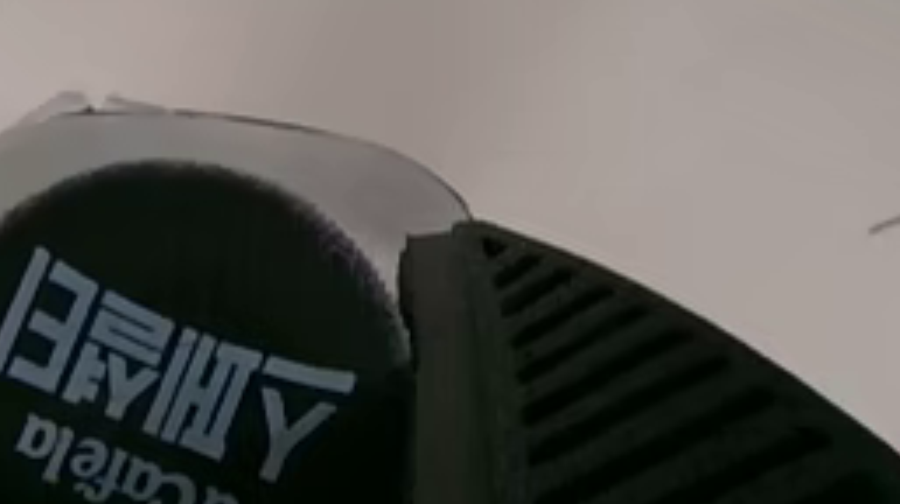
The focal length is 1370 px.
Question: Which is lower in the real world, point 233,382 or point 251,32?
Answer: point 251,32

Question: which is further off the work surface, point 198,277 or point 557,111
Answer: point 198,277

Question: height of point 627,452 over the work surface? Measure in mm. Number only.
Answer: 269

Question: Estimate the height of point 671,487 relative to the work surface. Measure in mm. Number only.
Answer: 273

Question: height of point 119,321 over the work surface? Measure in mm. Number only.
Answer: 259

